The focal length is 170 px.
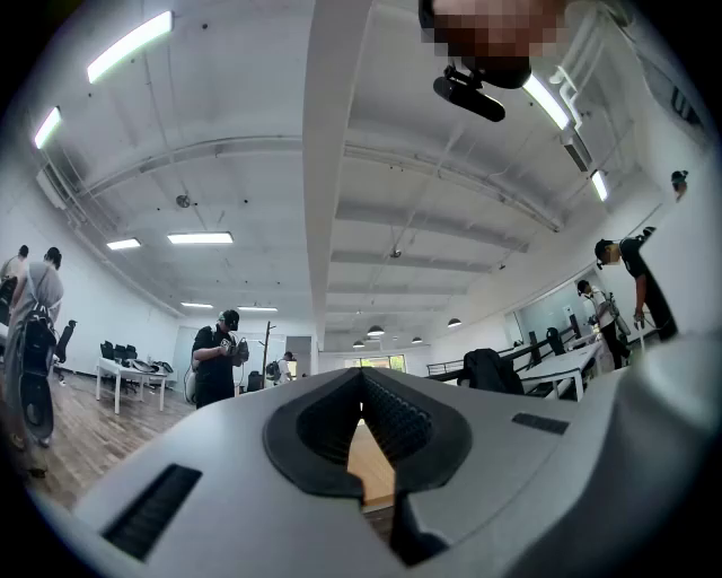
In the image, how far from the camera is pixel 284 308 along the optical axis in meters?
5.223

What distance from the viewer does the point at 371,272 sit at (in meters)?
4.516

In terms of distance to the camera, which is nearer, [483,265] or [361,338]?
[483,265]

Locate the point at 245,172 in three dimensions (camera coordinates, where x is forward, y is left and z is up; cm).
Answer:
(186.4, 162.5, 162.2)

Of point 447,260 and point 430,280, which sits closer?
point 447,260

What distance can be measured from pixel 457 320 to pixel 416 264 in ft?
9.443

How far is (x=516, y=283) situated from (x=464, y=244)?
2782mm

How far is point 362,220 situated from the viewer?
2.748m

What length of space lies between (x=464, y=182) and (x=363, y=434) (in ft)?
10.083

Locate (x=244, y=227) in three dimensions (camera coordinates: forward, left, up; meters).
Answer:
(2.774, 2.206, 1.128)

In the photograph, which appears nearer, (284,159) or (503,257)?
(284,159)

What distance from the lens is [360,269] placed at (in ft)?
14.203

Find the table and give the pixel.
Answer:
[369, 463]

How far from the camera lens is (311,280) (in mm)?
1964

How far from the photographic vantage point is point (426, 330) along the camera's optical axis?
21.141 ft

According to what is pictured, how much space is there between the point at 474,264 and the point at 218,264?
7.248 metres

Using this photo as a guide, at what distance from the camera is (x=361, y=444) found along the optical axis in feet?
2.109

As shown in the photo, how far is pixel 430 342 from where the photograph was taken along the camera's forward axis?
20.328 ft
